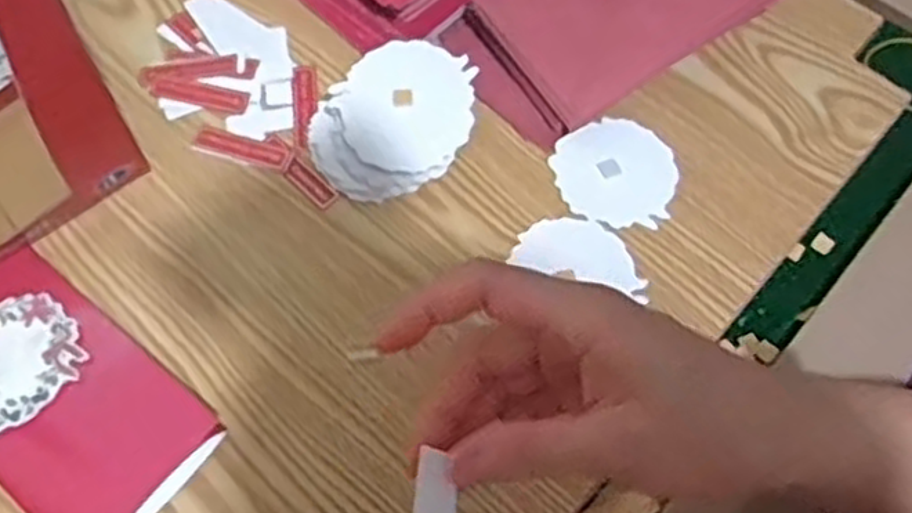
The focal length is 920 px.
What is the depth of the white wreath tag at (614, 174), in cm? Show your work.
Endpoints: (552, 174), (679, 174)
True span ~ 7.1 cm
Span in the image = 679 - 552 = 127 px
Depth = focal length * true span / span in the image = 920 * 7.1 / 127 = 51.4 cm
